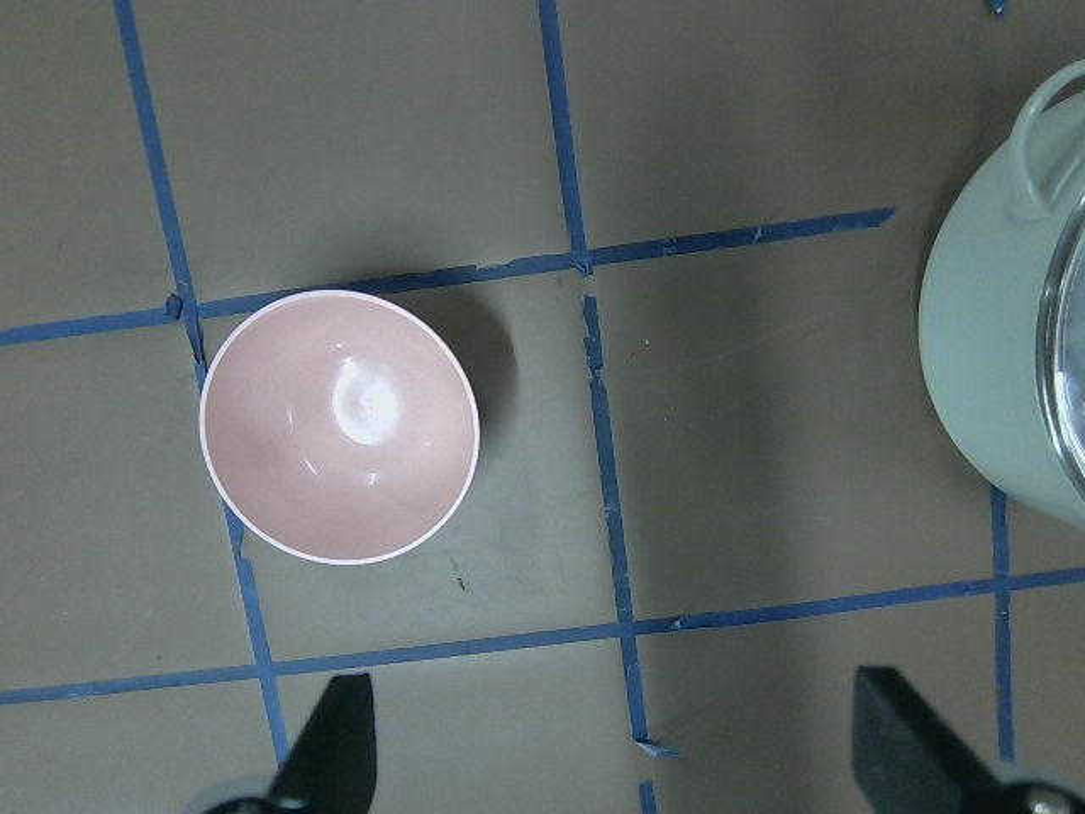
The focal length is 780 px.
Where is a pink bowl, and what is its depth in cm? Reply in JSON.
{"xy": [341, 414], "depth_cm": 47.5}
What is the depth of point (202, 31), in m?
0.444
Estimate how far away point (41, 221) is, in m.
0.466
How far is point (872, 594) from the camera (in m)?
0.500
